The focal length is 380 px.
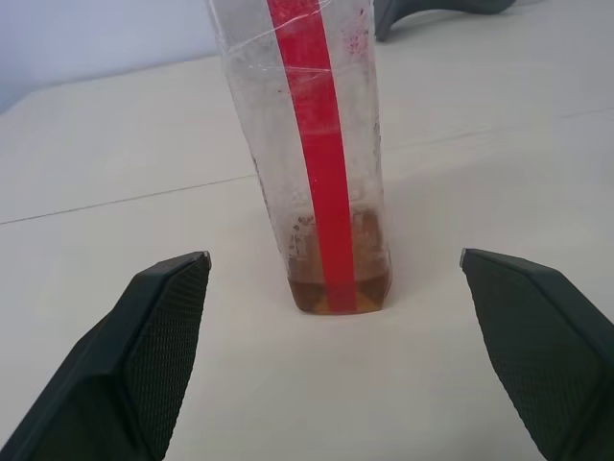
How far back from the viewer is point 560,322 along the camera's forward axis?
0.06 metres

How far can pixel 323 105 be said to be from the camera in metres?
0.12

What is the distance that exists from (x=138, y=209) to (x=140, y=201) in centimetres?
1.2

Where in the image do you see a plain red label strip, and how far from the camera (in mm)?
[322, 181], 134 mm

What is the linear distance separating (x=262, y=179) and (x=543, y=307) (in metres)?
0.10

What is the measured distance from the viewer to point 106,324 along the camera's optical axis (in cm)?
6.3

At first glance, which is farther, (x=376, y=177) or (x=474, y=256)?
(x=376, y=177)

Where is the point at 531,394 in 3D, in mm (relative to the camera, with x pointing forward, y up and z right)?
(74, -32, 45)

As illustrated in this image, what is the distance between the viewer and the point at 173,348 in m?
0.07

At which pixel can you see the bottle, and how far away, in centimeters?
(317, 162), 13.0 centimeters

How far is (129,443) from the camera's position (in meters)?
0.06

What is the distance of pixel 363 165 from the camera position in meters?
0.13

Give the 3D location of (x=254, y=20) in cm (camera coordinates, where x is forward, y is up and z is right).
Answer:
(10.6, 6.1, -1.5)

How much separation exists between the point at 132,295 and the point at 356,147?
3.43 inches

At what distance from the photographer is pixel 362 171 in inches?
5.27

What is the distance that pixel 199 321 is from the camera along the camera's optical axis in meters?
0.09

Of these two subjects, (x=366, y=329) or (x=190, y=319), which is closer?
(x=190, y=319)

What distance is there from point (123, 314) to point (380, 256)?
0.369 ft

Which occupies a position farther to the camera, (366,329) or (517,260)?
(366,329)
